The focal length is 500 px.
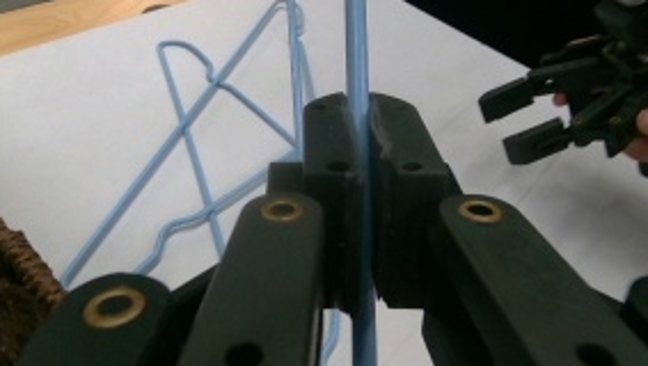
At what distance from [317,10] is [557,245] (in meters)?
0.36

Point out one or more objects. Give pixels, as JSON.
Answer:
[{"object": "thin blue wire", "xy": [356, 44]}]

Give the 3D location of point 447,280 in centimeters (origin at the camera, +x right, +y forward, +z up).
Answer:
(1.9, 7.6, -1.5)

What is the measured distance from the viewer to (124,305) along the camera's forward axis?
0.201ft

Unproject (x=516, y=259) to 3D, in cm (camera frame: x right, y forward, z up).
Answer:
(2.5, 6.6, -1.0)

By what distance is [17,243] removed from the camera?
0.563ft

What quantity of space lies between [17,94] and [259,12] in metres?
0.26

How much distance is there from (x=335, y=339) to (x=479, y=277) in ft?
0.79

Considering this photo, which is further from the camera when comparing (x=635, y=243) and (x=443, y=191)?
(x=635, y=243)

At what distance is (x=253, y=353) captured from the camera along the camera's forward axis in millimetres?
53

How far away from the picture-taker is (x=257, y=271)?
6.3 cm

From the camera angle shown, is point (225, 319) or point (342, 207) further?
point (342, 207)

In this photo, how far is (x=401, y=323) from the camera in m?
0.31

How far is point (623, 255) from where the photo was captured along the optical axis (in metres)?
0.39

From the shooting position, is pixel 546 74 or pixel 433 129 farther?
pixel 433 129

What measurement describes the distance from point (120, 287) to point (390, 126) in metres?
0.06

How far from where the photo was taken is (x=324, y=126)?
0.10 metres

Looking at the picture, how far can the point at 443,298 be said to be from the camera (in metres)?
0.08
